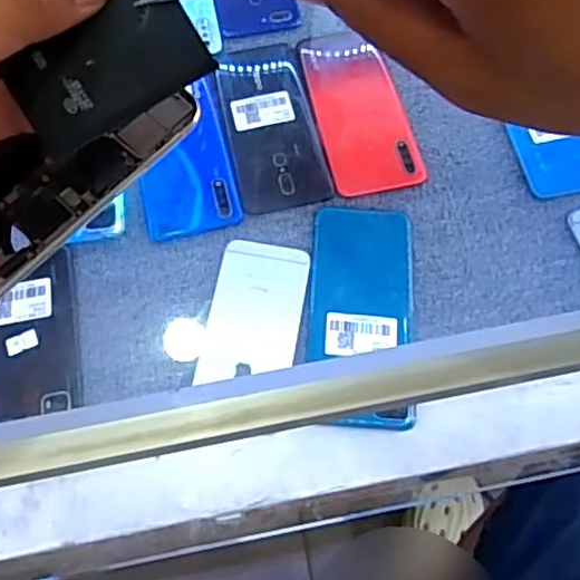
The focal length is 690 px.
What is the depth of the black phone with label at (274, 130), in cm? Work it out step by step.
Edge pixels: (255, 48), (292, 209)
Physical size across the view ≈ 13.8 cm
Apparent size = sqrt((292 - 255)^2 + (209 - 48)^2) = 165 px
Depth = focal length * physical size / apparent size = 690 * 13.8 / 165 = 57.7 cm
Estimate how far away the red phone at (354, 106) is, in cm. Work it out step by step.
Edge pixels: (335, 34), (385, 192)
Physical size across the view ≈ 13.9 cm
Apparent size = sqrt((385 - 335)^2 + (192 - 34)^2) = 166 px
Depth = focal length * physical size / apparent size = 690 * 13.9 / 166 = 57.8 cm
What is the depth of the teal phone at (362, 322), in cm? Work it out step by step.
Edge pixels: (356, 208), (362, 428)
Physical size across the view ≈ 16.0 cm
Apparent size = sqrt((362 - 356)^2 + (428 - 208)^2) = 220 px
Depth = focal length * physical size / apparent size = 690 * 16.0 / 220 = 50.2 cm
